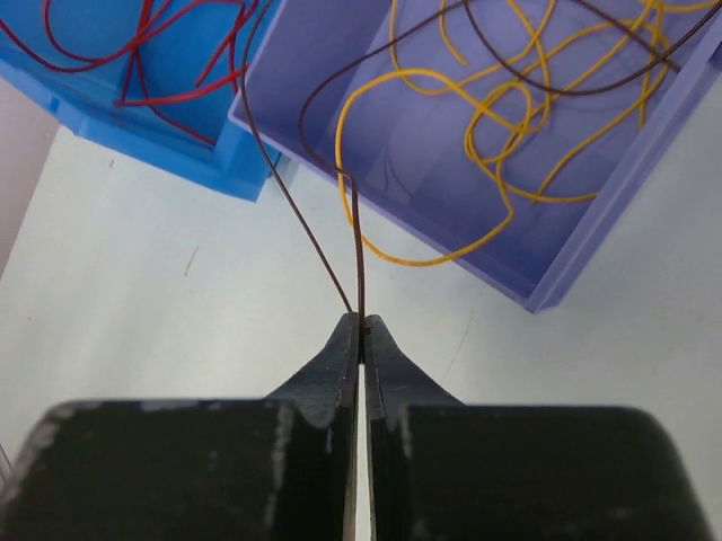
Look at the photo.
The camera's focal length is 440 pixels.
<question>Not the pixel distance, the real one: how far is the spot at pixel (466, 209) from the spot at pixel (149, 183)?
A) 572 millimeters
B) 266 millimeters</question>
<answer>B</answer>
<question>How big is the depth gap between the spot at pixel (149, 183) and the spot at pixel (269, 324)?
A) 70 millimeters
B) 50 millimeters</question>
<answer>A</answer>
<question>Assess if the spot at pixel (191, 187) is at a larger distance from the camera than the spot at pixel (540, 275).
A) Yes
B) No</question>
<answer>A</answer>
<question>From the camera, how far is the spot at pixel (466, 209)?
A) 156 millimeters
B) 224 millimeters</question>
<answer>B</answer>
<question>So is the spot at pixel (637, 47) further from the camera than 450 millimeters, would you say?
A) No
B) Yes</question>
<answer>A</answer>
